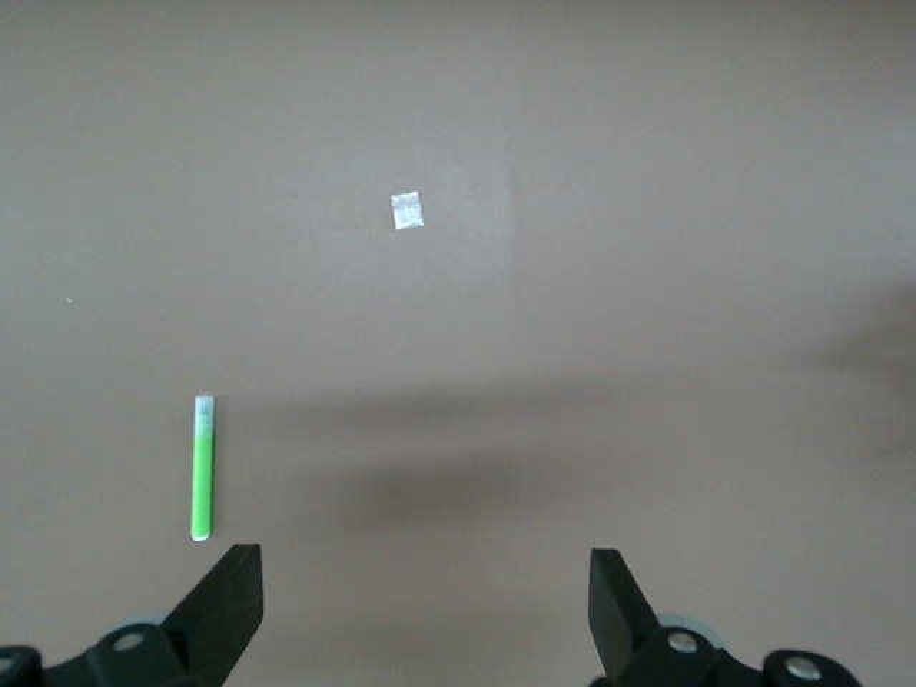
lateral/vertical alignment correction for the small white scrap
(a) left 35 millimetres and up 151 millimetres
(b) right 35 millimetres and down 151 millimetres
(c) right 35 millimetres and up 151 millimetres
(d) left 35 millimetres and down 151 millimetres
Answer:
(a)
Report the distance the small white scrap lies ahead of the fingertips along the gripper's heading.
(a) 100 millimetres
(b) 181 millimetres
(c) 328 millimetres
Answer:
(c)
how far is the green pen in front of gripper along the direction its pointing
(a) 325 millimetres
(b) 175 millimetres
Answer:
(a)
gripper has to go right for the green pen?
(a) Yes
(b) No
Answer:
(b)
